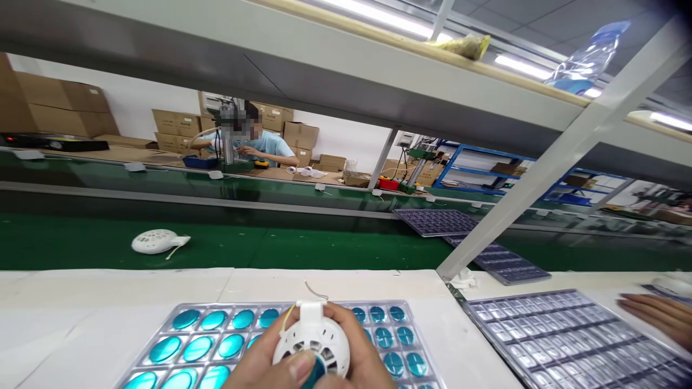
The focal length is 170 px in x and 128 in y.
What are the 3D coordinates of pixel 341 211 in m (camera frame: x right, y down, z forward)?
(-0.017, 0.099, 0.739)

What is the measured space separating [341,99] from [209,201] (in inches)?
28.07

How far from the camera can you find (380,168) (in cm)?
95.3

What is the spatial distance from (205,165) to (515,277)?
55.01 inches

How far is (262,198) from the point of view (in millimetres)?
1477

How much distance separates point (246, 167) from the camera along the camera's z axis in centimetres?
97.6

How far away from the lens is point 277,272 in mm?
334

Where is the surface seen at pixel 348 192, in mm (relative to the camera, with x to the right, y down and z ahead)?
(22, -14, 1074)

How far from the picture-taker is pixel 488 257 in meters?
0.544

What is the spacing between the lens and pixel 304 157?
2.428m

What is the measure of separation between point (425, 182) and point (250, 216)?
293.4 centimetres

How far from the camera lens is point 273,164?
4.430 ft

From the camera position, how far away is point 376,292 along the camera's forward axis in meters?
0.340

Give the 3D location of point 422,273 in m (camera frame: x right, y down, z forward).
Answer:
(0.196, 0.264, 0.430)

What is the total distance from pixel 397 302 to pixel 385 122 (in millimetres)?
848

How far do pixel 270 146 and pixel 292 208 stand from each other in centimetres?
81.7

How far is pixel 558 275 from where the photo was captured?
52.6 centimetres

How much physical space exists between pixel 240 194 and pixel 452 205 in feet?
4.496
